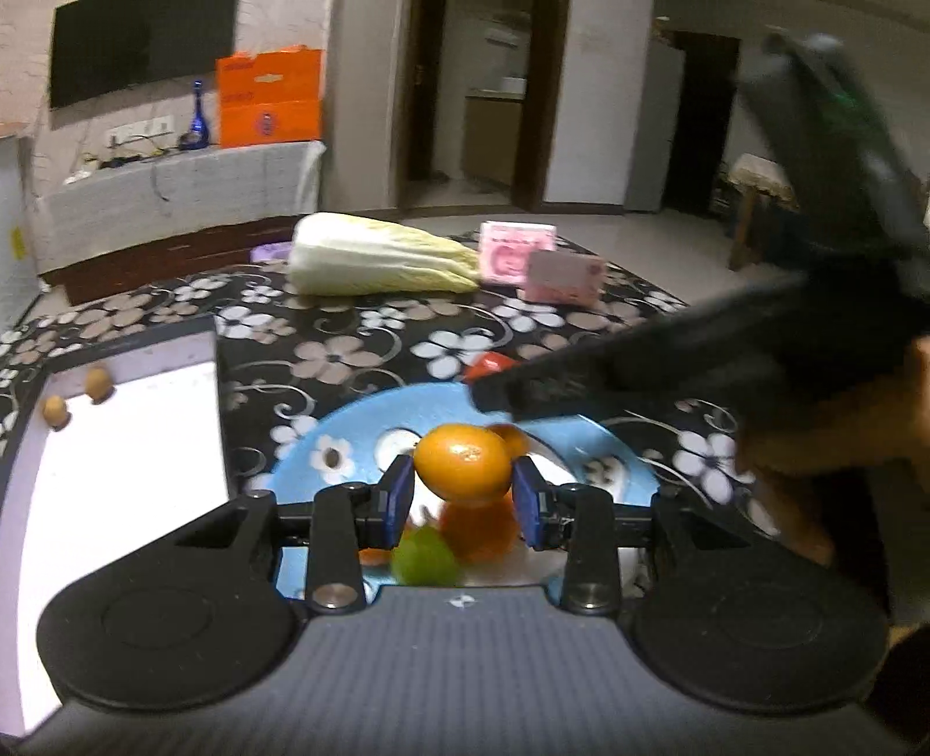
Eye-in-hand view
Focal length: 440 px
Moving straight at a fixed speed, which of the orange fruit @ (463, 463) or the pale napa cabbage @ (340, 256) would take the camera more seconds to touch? The pale napa cabbage.
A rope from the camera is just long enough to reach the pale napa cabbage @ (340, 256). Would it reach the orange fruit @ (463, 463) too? Yes.
